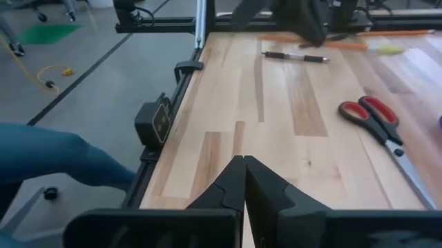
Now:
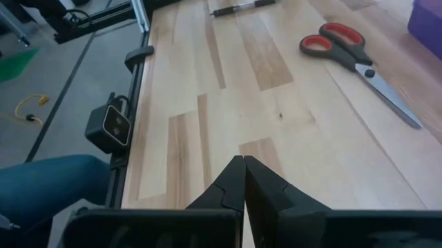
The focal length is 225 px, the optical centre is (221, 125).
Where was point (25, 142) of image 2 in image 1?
[36, 105]
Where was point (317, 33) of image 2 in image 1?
[356, 101]
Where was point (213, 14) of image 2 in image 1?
[264, 53]
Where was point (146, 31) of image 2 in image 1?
[199, 48]
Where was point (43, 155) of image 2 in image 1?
[47, 123]
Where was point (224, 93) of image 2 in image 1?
[261, 126]
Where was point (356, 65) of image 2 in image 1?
[387, 141]
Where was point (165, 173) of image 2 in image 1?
[192, 180]
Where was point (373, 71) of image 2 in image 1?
[402, 152]
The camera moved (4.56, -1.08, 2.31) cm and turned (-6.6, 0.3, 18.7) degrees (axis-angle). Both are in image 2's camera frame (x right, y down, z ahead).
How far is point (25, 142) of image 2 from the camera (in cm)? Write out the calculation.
Same point in image 1: (36, 105)
Lens distortion: small
Corrected for the turn = (36, 105) rotated by (6.6, -0.3, -18.7) degrees = (33, 140)
Shift in x = 33 - 25 = 8 px, too small to triangulate
Estimated depth ≈ 193.6 cm
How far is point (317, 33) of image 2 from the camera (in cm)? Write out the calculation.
Same point in image 1: (356, 101)
Lens distortion: small
Corrected for the turn = (356, 101) rotated by (6.6, -0.3, -18.7) degrees = (339, 31)
Shift in x = 339 - 317 = 22 px
Pixels from centre = 339 - 221 = 118 px
Depth = (focal length * move right - pixels from centre * move ahead) / shift = (225 * 4.56 - 118 * 2.31) / 22 = (1026 - 272.58) / 22 = 753.42 / 22 = 34.2 cm
